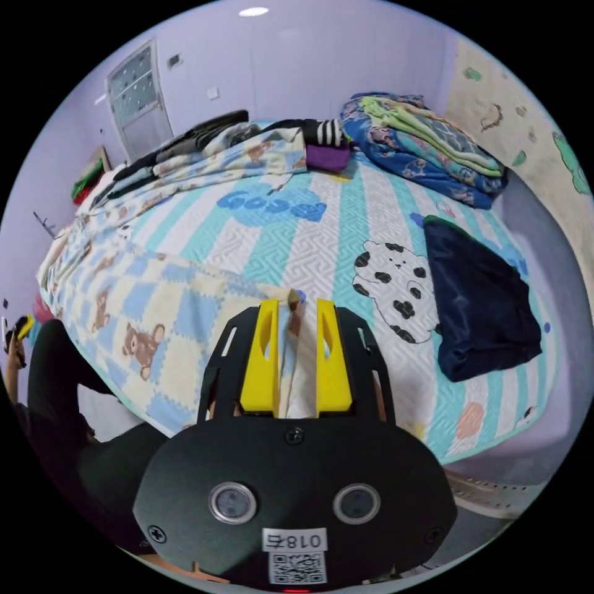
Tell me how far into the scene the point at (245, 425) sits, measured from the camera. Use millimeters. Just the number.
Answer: 47
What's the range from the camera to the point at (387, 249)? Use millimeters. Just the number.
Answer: 284
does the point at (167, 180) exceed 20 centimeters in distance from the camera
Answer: yes
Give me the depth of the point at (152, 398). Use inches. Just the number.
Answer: 6.2
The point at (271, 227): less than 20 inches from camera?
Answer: yes
